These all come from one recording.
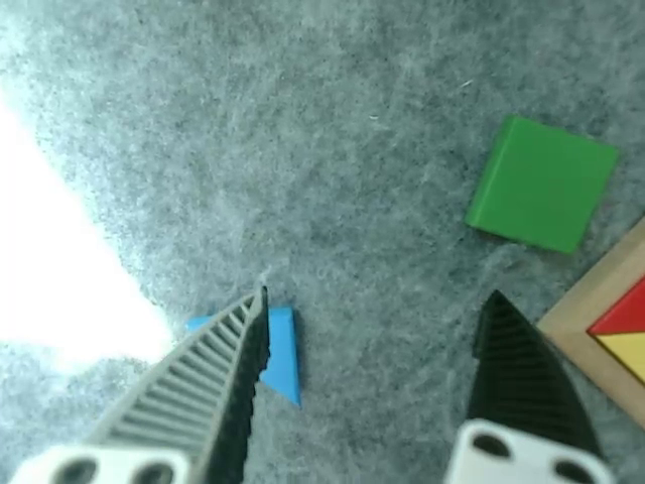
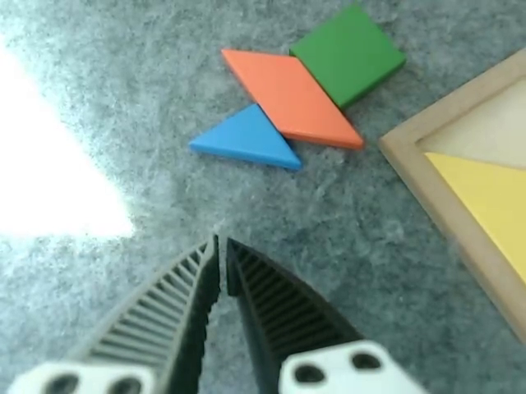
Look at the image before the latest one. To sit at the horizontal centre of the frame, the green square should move left.
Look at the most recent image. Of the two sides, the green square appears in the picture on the right.
